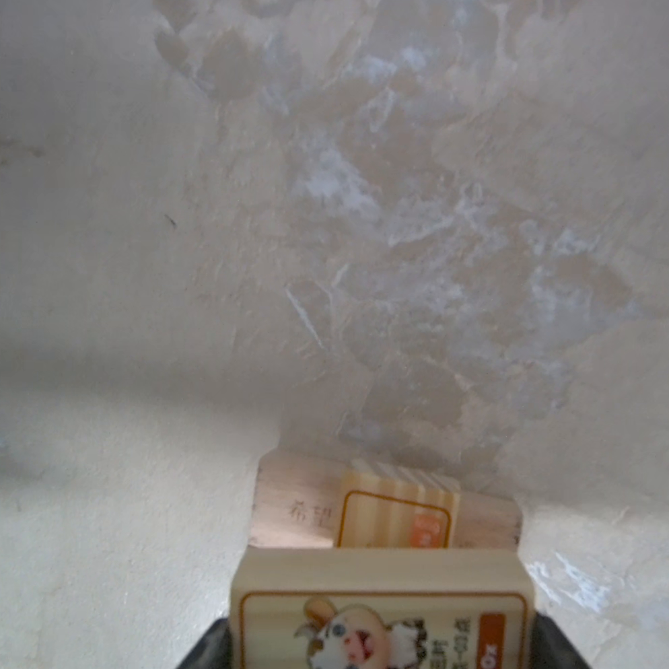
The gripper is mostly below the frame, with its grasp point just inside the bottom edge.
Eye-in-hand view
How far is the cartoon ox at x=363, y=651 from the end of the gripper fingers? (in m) 0.006 metres
